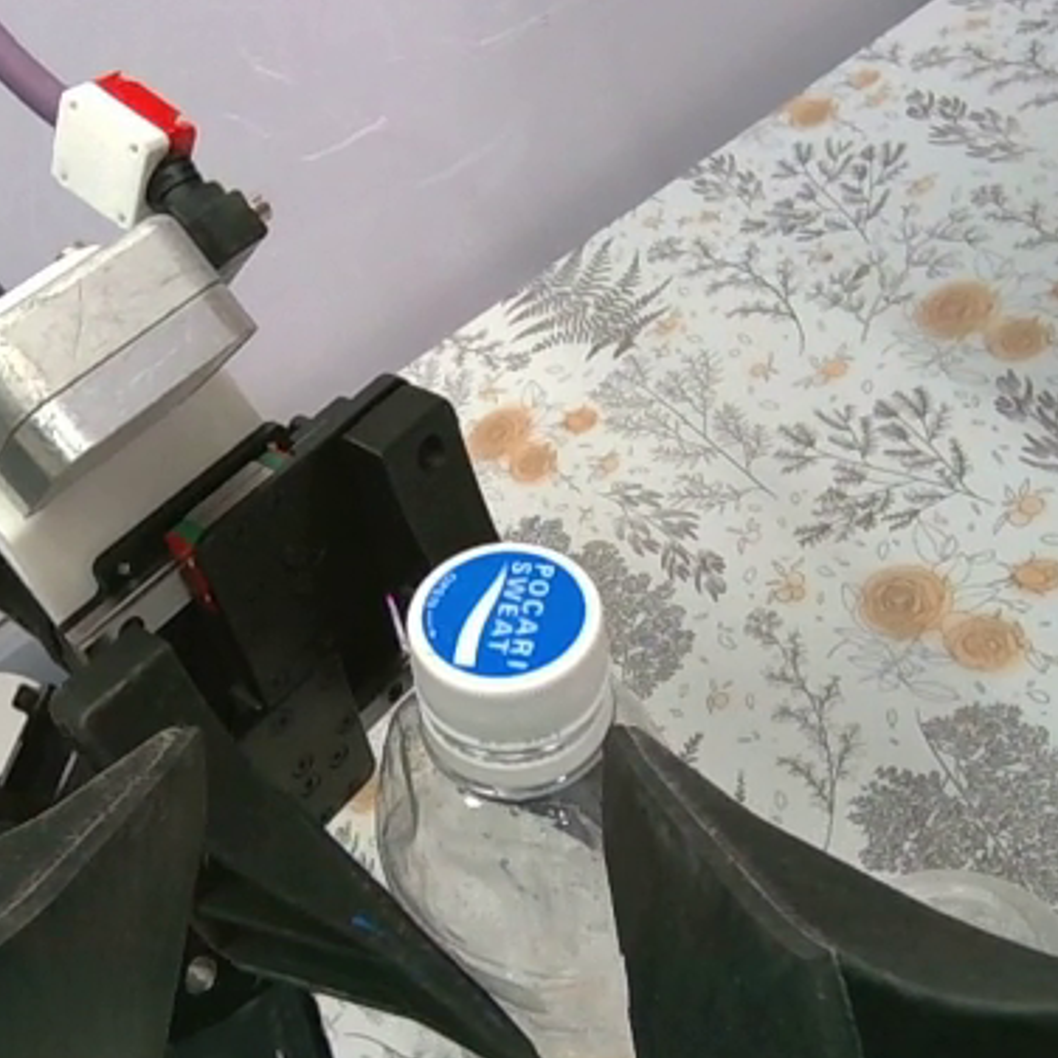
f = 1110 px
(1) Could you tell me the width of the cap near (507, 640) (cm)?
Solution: 2.8 centimeters
